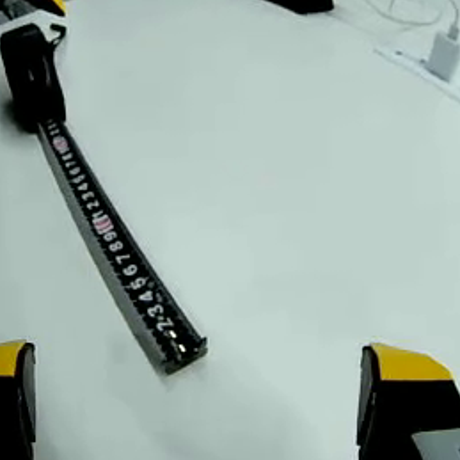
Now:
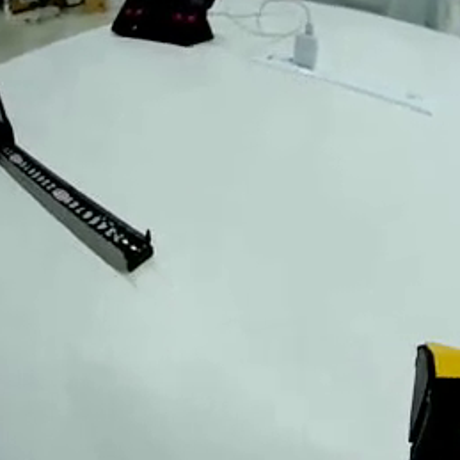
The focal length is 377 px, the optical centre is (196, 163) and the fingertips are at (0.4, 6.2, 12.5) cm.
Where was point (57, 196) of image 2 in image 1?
[87, 202]
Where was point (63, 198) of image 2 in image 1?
[91, 206]
